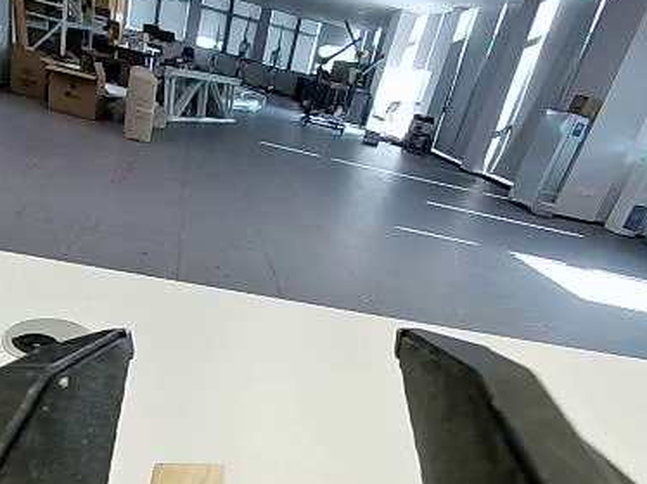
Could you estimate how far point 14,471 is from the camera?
0.179 feet

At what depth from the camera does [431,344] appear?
0.088 meters

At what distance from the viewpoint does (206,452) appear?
28.0 centimetres

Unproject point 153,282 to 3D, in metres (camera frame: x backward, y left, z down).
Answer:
(-0.459, 0.153, 0.036)

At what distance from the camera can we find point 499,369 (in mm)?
74

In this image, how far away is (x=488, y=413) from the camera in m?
0.067

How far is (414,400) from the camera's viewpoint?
0.092 metres

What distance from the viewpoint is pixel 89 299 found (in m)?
0.400

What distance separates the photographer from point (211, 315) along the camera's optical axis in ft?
1.424

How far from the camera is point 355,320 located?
0.500m

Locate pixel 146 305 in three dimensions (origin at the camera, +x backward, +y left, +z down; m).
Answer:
(-0.419, 0.146, 0.052)
